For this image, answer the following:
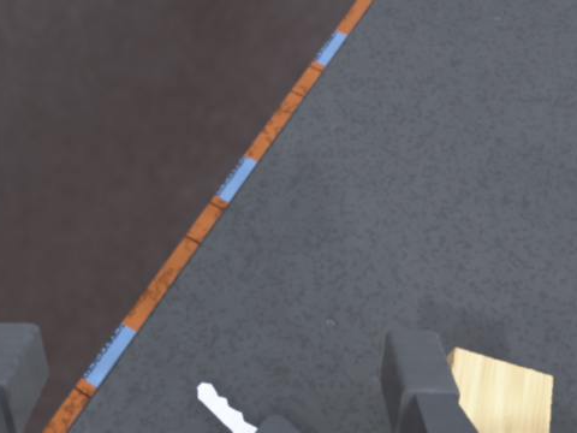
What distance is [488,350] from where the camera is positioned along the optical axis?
0.250m

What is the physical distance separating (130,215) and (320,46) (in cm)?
65.8

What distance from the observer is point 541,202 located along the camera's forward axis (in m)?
0.287

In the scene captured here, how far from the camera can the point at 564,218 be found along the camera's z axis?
283 mm

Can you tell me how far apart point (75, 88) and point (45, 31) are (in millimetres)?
81

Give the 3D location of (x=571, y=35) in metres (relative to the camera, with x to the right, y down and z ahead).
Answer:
(0.160, -0.103, 0.344)

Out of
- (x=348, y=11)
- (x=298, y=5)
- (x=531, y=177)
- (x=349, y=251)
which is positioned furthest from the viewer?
(x=348, y=11)

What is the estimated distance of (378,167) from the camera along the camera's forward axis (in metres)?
0.293

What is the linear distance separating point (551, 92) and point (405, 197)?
108 millimetres

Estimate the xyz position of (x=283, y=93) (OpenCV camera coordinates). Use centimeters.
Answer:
(-1.1, -25.1, 119.8)

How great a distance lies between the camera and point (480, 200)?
0.939 feet

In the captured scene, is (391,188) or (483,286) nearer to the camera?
(483,286)

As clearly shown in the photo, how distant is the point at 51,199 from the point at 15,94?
5.95 inches

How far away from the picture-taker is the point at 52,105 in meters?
0.566

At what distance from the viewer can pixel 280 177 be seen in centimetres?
28.8

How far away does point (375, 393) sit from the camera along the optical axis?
0.782 feet

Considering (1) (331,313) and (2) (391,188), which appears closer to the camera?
(1) (331,313)
